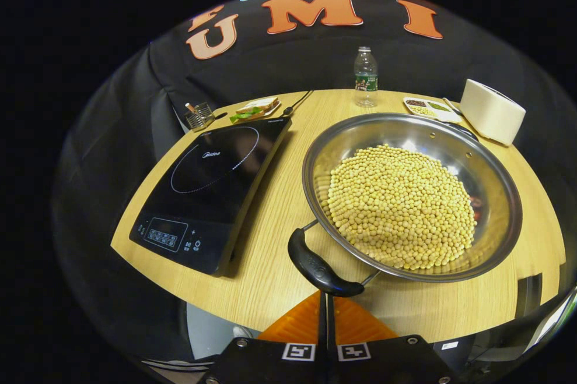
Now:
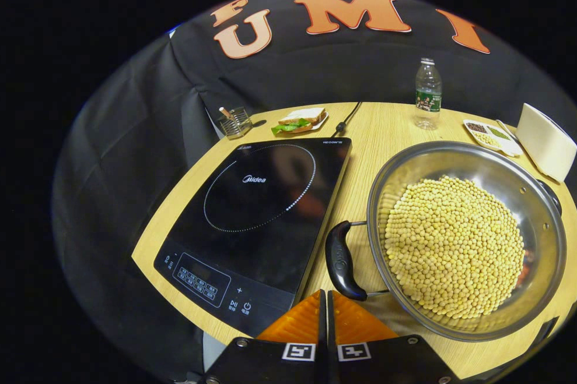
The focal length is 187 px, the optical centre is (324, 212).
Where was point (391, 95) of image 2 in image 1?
[340, 83]
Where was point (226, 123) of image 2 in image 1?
[191, 117]
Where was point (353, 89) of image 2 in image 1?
[305, 80]
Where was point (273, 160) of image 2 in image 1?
[228, 139]
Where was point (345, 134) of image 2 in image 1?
[292, 116]
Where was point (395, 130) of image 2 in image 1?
[337, 110]
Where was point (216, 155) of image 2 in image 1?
[181, 146]
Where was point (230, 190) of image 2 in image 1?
[192, 164]
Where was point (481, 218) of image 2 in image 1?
[405, 167]
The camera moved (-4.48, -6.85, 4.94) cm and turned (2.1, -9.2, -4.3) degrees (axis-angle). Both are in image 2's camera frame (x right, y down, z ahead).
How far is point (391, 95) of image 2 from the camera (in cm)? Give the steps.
In image 1: (340, 83)
Lens distortion: too large to triangulate
Depth by eye ≈ 52.2 cm
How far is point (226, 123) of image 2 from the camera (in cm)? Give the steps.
In image 1: (191, 117)
Lens distortion: too large to triangulate
Depth by eye ≈ 45.6 cm
